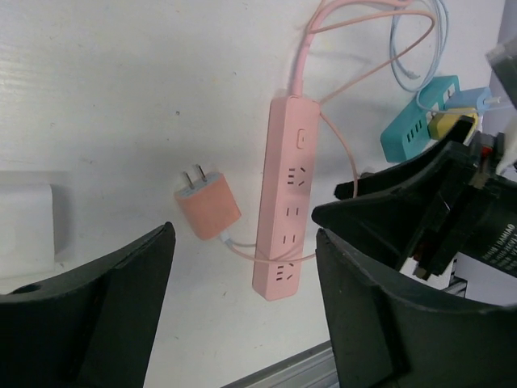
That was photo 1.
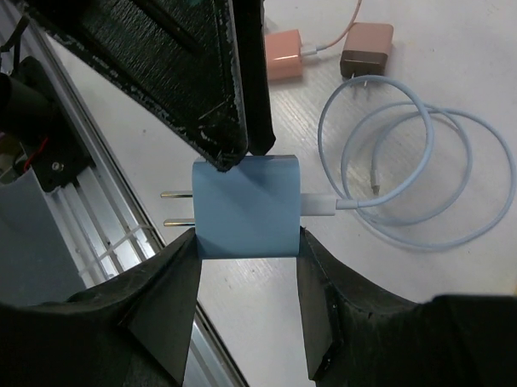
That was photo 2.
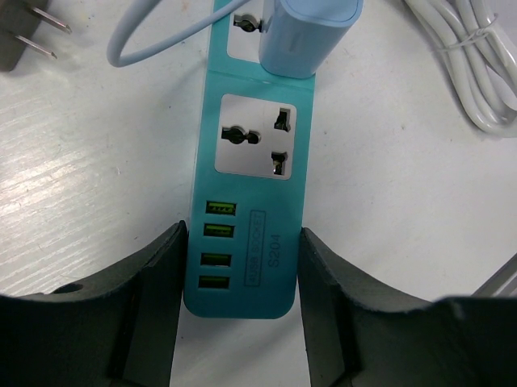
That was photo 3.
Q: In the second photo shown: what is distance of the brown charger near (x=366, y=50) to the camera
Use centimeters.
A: approximately 30.0 centimeters
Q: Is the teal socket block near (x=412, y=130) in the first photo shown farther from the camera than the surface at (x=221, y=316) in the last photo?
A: yes
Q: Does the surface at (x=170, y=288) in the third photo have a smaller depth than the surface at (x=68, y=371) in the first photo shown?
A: no
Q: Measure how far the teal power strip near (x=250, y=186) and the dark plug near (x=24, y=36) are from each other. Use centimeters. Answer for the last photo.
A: approximately 11.2 centimeters
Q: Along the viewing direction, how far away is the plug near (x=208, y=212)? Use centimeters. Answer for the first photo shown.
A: approximately 26.1 centimeters
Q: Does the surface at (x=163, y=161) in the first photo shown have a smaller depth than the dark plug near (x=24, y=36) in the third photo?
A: no
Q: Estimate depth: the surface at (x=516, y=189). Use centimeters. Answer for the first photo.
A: approximately 18.6 centimeters
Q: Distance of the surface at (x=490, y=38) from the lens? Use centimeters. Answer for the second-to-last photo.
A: approximately 29.6 centimeters
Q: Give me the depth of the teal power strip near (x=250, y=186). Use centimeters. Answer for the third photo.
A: approximately 13.5 centimeters
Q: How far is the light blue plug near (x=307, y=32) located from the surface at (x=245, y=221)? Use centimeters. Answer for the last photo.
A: approximately 7.5 centimeters
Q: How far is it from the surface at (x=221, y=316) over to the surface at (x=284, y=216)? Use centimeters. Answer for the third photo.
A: approximately 5.0 centimeters
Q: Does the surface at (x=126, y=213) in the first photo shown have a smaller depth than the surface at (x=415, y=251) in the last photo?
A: no
